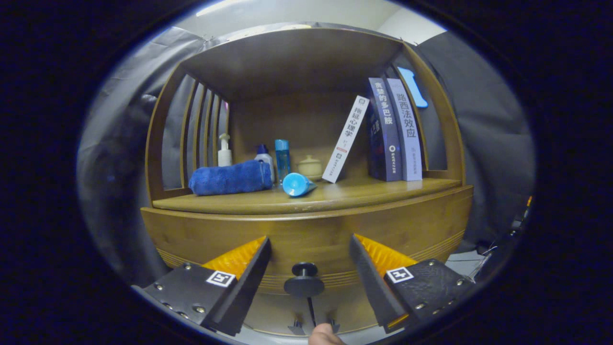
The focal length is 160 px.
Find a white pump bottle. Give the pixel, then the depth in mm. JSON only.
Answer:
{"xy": [224, 151], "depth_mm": 446}

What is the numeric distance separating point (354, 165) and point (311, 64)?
415mm

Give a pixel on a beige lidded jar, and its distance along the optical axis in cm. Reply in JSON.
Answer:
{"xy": [310, 166], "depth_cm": 44.3}

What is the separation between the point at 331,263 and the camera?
158 mm

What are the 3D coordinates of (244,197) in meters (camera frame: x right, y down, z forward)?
(-0.105, 0.034, 0.235)

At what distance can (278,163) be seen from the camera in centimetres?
47.2

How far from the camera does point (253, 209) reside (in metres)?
0.17

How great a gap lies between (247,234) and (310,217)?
76mm

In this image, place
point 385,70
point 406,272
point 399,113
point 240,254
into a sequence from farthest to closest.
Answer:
point 385,70 > point 399,113 > point 240,254 > point 406,272

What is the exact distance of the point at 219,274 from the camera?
6.5 centimetres

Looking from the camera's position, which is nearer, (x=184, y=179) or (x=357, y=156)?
(x=184, y=179)

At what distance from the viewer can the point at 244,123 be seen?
21.39 inches

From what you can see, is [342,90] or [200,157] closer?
[200,157]

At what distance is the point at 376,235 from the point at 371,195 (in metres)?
0.06

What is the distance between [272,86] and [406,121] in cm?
45.6

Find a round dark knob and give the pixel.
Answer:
(304, 282)

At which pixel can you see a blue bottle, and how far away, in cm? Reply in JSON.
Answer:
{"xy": [283, 158], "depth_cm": 46.7}

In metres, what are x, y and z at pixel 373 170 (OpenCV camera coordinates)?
(0.189, -0.028, 0.442)

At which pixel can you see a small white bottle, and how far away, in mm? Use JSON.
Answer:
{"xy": [263, 155], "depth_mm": 489}

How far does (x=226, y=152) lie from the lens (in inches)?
17.78

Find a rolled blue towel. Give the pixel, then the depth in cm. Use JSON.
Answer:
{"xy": [231, 178], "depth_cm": 28.6}

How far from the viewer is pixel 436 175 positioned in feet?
0.81

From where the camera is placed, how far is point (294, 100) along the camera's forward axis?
1.770ft
